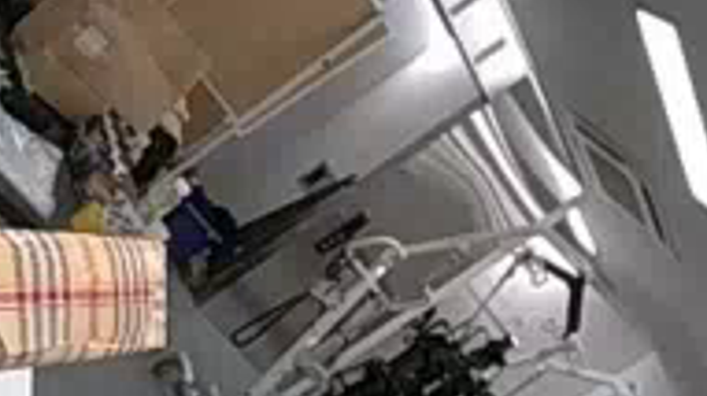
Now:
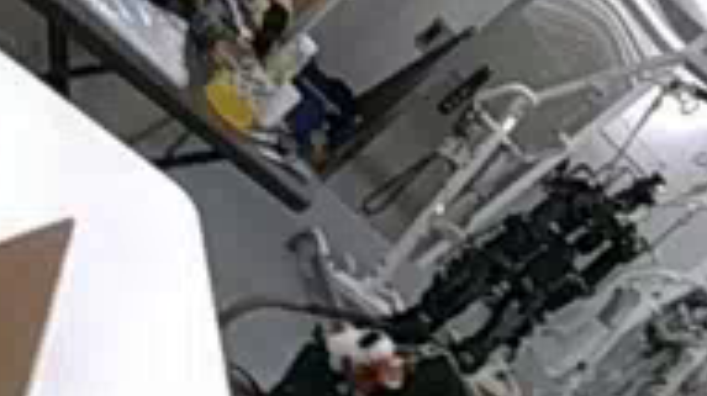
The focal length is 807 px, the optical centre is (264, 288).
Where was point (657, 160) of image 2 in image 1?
[510, 322]
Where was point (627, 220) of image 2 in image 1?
[480, 376]
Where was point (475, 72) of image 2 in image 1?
[353, 217]
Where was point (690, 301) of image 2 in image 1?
out of view
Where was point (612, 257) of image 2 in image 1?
out of view
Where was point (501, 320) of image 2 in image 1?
out of view
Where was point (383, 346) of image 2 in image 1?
out of view
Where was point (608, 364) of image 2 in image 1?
out of view
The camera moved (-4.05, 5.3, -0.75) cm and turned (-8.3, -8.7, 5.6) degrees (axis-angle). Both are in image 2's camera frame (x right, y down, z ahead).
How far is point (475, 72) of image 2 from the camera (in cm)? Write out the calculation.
Match in image 1: (353, 217)
Lens distortion: small
Without the rotation = (353, 217) rotated by (8.3, 8.7, -5.6) degrees = (470, 78)
Disparity in y = 78 - 72 = 6 px, too small to triangulate
Estimated depth: about 472.1 cm
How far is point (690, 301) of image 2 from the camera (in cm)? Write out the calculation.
Match in image 1: out of view, so can't triangulate
Estimated depth: about 382.8 cm
